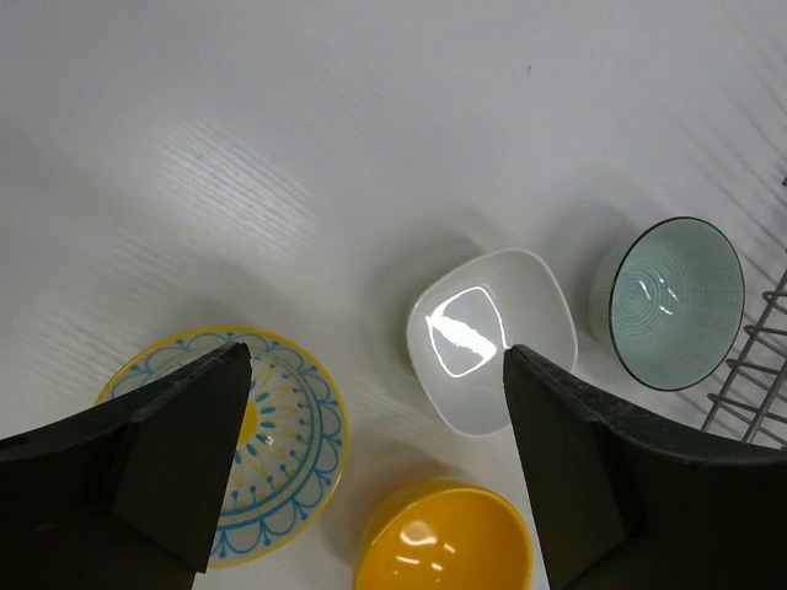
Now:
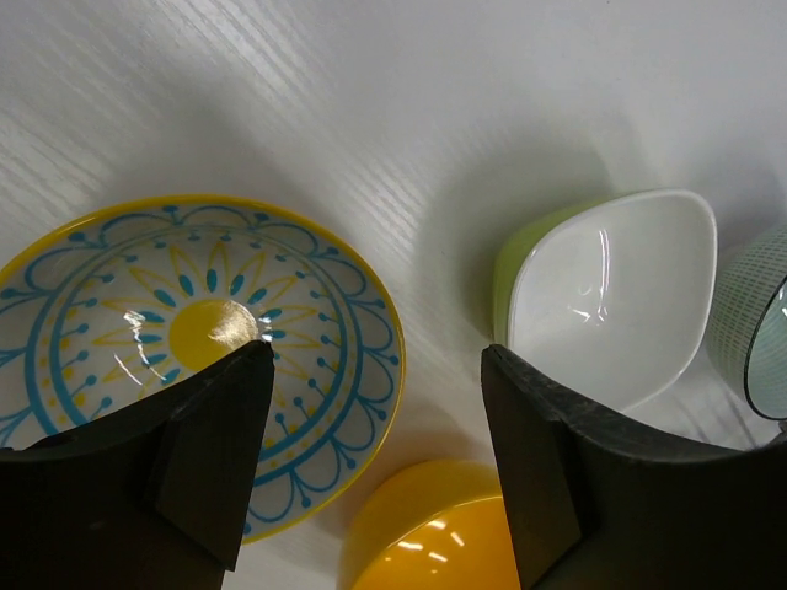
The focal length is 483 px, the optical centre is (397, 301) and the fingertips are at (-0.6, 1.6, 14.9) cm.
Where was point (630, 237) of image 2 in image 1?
[497, 286]
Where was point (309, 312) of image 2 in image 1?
[286, 390]
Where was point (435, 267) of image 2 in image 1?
[371, 340]
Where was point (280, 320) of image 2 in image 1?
[269, 399]
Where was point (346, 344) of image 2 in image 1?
[310, 404]
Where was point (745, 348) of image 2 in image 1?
[612, 343]
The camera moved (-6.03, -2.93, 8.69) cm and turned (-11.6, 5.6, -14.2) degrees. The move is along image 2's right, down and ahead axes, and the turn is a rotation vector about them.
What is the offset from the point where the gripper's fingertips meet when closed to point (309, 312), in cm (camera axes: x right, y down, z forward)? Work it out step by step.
Match in image 1: (286, 390)
Lens distortion: small
Without the rotation = (286, 390) rotated by (11.6, -5.6, 14.2) degrees = (230, 257)
Shift in x = 230 − 309 = -79 px
Pixels from centre = 230 − 397 = -167 px
Depth = (focal length × move right − pixels from centre × move ahead) / shift = (483 × (-6.03) − (-167) × 8.69) / (-79) = (-2912.49 − (-1451.23)) / (-79) = -1461.26 / (-79) = 18.5 cm
Right of the camera = (x − centre x) × depth / focal length = (309 − 397) × 18.5 / 483 = -3.4 cm
Down from the camera = (y − centre y) × depth / focal length = (312 − 301) × 18.5 / 483 = 0.4 cm
From the fingertips = (right, down, depth) − fingertips = (-3.4, 0.4, 18.5) − (-0.6, 1.6, 14.9) = (-2.8, -1.2, 3.6) cm
Would closing now pinch that exact spot? no
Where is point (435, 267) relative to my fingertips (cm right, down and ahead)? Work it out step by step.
Match in image 1: (371, 340)
Lens distortion: small
Without the rotation = (371, 340) rotated by (11.6, -5.6, 14.2) degrees = (327, 229)
Shift in x = 327 − 435 = -108 px
Pixels from centre = 327 − 397 = -70 px
Depth = (focal length × move right − pixels from centre × move ahead) / shift = (483 × (-6.03) − (-70) × 8.69) / (-108) = (-2912.49 − (-608.3)) / (-108) = -2304.19 / (-108) = 21.3 cm
Right of the camera = (x − centre x) × depth / focal length = (435 − 397) × 21.3 / 483 = 1.7 cm
Down from the camera = (y − centre y) × depth / focal length = (267 − 301) × 21.3 / 483 = -1.5 cm
From the fingertips = (right, down, depth) − fingertips = (1.7, -1.5, 21.3) − (-0.6, 1.6, 14.9) = (2.3, -3.1, 6.4) cm
Would closing now pinch that exact spot? no
